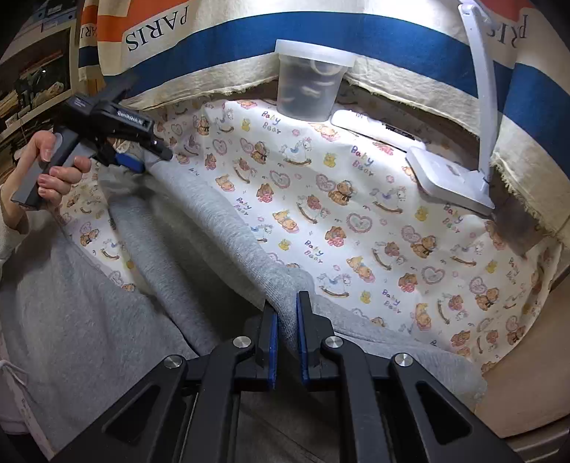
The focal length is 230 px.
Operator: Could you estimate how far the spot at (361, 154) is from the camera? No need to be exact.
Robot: about 25 cm
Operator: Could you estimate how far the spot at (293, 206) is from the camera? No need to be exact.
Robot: about 35 cm
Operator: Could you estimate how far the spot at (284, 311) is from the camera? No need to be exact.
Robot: about 10 cm
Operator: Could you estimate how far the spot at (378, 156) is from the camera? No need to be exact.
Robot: about 25 cm
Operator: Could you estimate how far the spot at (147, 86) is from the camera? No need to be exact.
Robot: about 30 cm
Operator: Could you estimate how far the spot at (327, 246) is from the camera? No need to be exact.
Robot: about 33 cm
